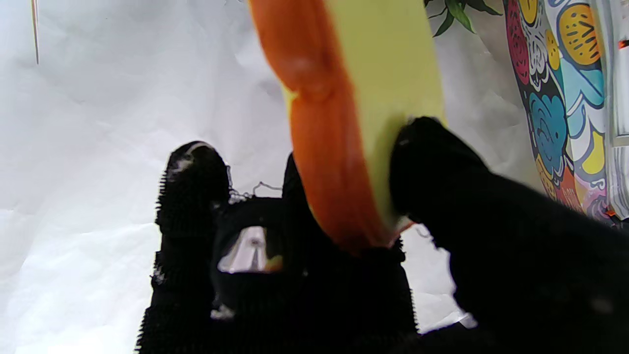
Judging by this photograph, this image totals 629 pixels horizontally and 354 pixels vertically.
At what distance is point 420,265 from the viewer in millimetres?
724

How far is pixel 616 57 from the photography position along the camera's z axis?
2.628 feet

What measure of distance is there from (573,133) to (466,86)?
1.421ft

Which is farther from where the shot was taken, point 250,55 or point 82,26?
point 250,55

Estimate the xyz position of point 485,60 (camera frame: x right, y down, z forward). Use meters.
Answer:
(0.506, -0.339, 0.757)

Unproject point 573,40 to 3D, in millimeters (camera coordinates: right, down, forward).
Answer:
(809, -426, 800)

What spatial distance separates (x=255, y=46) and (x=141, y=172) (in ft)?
1.361

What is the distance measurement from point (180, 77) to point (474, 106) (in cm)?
77.7

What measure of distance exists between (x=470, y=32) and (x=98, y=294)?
112.5 cm

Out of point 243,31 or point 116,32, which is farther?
point 243,31

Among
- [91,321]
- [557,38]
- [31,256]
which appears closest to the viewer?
[31,256]

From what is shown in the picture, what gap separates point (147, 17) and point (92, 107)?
0.716 ft

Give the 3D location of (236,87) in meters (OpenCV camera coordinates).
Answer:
(-0.183, -0.236, 0.688)

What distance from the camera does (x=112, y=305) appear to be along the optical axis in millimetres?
588

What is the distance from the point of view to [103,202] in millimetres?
553

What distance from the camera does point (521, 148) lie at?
2.638 feet

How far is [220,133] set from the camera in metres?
0.679

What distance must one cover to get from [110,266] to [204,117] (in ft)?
1.282

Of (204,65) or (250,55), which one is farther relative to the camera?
(250,55)

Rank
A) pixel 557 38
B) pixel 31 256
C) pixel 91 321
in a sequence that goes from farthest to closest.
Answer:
pixel 557 38, pixel 91 321, pixel 31 256

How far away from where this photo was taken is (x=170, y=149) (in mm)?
612

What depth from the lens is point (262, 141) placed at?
70.3cm

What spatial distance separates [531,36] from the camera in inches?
31.25
